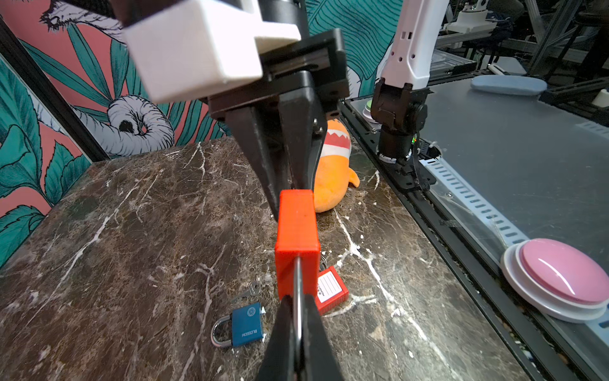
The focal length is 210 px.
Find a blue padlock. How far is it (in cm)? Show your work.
Pixel: (246, 319)
Edges: (211, 335), (261, 320)
Apparent span = √((261 − 211)² + (335 − 320)²) = 52 px
Physical span ≈ 6.7 cm
Depth = focal length × physical span / apparent span = 210 × 6.7 / 52 = 27.1 cm
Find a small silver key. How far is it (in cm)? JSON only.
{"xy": [252, 291], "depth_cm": 29.5}
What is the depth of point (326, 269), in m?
0.306
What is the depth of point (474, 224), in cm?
32.9
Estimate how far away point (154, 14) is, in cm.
6.0
